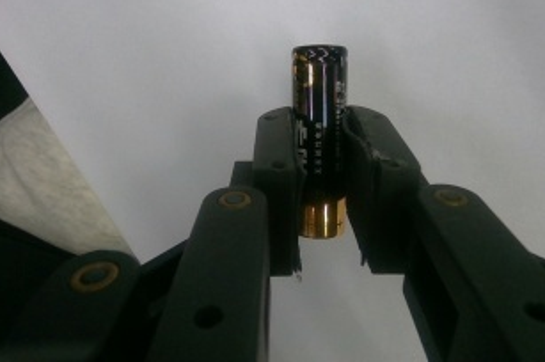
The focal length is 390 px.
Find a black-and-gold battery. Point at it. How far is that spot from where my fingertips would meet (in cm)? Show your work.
Where the fingertips would meet: pixel (321, 171), depth: about 11.2 cm
Black-and-gold battery: pixel (318, 70), depth: about 9.3 cm
Forward = object depth - fingertip depth = 9.3 - 11.2 = -1.9 cm
Right of the fingertips: about -0.2 cm
Down from the fingertips: about -2.5 cm
Total distance = sqrt(forward^2 + right^2 + down^2) = sqrt((-1.9)^2 + (-0.2)^2 + (-2.5)^2) = 3.1 cm
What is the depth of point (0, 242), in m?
0.245
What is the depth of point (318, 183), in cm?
9.8
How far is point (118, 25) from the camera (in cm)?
13.0
